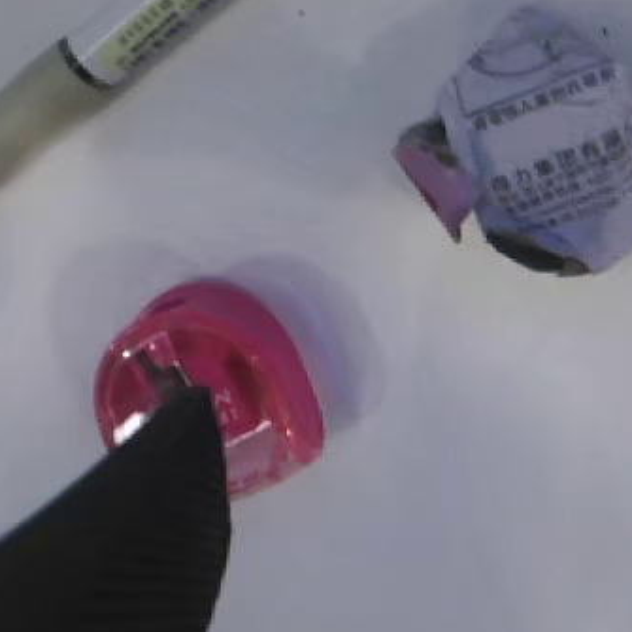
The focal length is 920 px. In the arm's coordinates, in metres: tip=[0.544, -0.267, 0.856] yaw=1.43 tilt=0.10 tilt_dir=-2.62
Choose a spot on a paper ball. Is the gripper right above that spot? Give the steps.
Paper ball: pixel (551, 168)
Going straight down, the gripper lands at: (449, 241)
Error right in the picture ≈ 0.017 m
Error up in the picture ≈ 0.021 m
Picture right, in the arm's axes = (cos(yaw), sin(yaw)) = (cos(1.43), sin(1.43)) = (0.140, 0.990)
Picture up, in the arm's axes = (-sin(yaw), cos(yaw)) = (-0.990, 0.140)
Move = error right × picture right + error up × picture up = 0.017 × (0.140, 0.990) + 0.021 × (-0.990, 0.140) = (-0.018, 0.020) m
Goal = tip + move = (0.544, -0.267) + (-0.018, 0.020) = (0.526, -0.247) m
Distance to move = √((-0.018)² + 0.020²) = 0.027 m
Lined up (within 0.02 m)? 0.027 ≥ 0.02, so no
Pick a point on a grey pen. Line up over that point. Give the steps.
Grey pen: pixel (123, 46)
Going straight down, the gripper lands at: (449, 241)
Error right in the picture ≈ -0.057 m
Error up in the picture ≈ 0.037 m
Picture right, in the arm's axes = (cos(yaw), sin(yaw)) = (cos(1.43), sin(1.43)) = (0.140, 0.990)
Picture up, in the arm's axes = (-sin(yaw), cos(yaw)) = (-0.990, 0.140)
Move = error right × picture right + error up × picture up = -0.057 × (0.140, 0.990) + 0.037 × (-0.990, 0.140) = (-0.045, -0.051) m
Goal = tip + move = (0.544, -0.267) + (-0.045, -0.051) = (0.499, -0.318) m
Distance to move = √((-0.045)² + (-0.051)²) = 0.068 m
Lined up already (within 0.02 m)? 0.068 ≥ 0.02, so no
